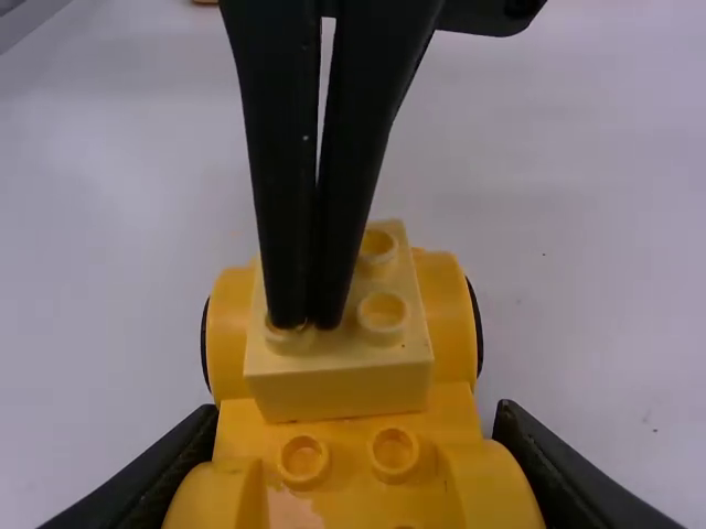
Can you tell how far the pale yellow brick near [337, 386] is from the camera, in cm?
7 cm
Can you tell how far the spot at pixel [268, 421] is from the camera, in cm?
8 cm
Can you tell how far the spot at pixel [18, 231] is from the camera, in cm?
16 cm
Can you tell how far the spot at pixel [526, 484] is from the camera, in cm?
7 cm
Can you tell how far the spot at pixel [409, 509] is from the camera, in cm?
7 cm
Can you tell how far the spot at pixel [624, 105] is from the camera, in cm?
20 cm
